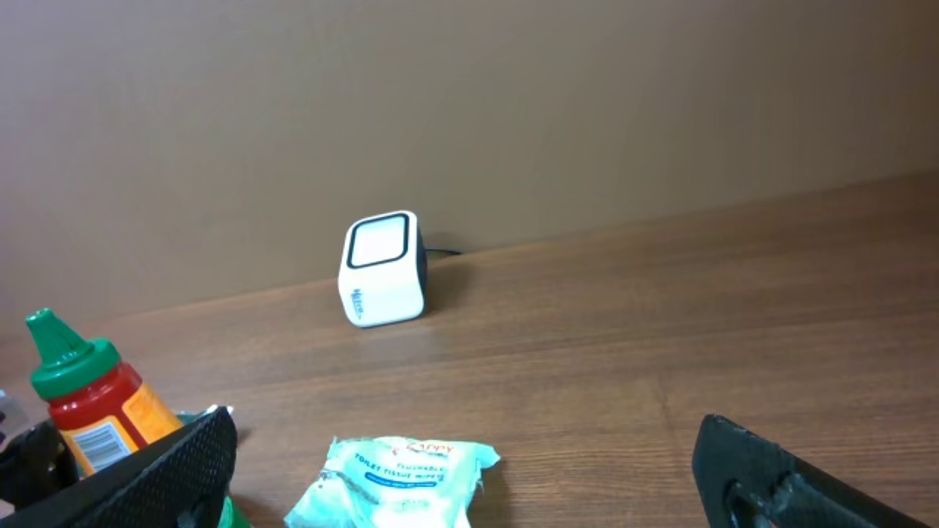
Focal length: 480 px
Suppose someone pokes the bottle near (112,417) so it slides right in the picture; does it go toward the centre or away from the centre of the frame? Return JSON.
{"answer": "toward the centre"}
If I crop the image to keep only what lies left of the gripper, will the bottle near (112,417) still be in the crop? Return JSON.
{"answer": "yes"}
